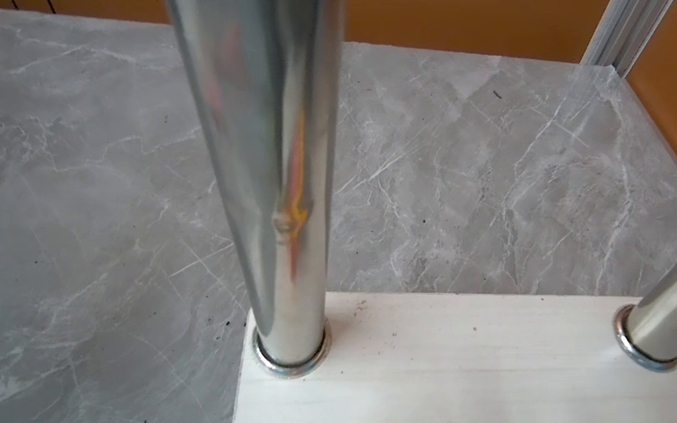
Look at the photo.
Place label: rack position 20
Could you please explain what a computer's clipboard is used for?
It temporarily holds copied or cut content so that it can be pasted elsewhere.
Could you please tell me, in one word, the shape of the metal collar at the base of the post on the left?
Round
Find the distance between the spot at (317,35) and the camera. Answer in millimetres.
73 mm
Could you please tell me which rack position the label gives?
Rack position 20
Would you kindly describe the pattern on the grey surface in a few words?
Marble-like with pale veins
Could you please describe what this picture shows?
Two shiny metal posts stand in a pale board, with a grey veined surface and orange-brown panels behind them.
depth of the shelf at (513,398)
Answer in millimetres.
152 mm
Quick one: the spot at (415,314) or the spot at (310,272), which is farther out from the camera?
the spot at (415,314)
Estimate the distance from the camera to the spot at (528,74). Answer in millimetres.
426 mm
